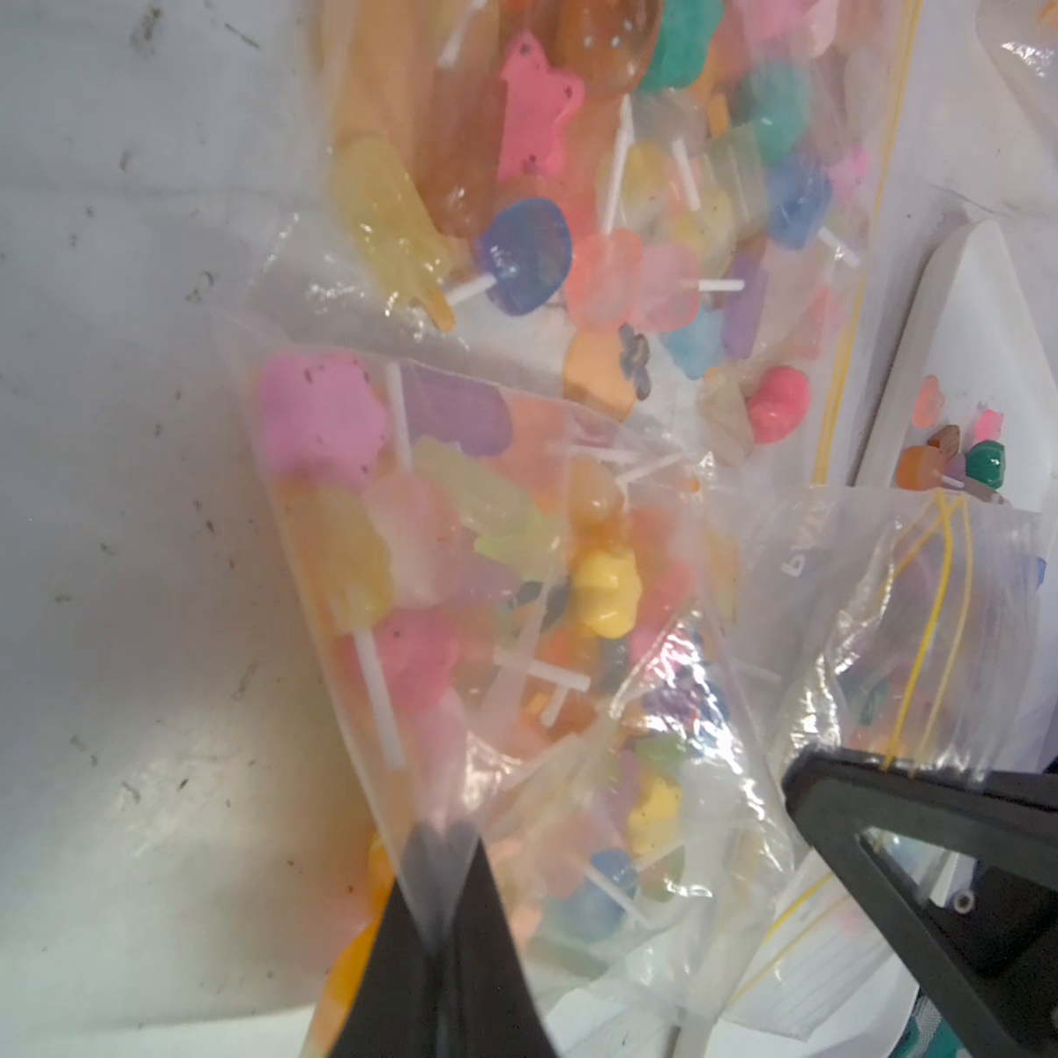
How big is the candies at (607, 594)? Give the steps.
True span ≈ 2.1 cm
Edge pixels: (607, 547), (607, 638)
Span in pixels = 638 − 547 = 91 px
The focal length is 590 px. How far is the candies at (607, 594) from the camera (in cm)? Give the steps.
Distance from the camera = focal length × true span / span in pixels = 590 × 2.1 / 91 = 13.6 cm
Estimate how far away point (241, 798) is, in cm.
11.9
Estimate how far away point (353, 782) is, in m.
0.13
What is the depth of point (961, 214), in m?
0.27
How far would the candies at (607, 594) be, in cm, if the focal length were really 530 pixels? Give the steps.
Distance from the camera = focal length × true span / span in pixels = 530 × 2.1 / 91 = 12.2 cm
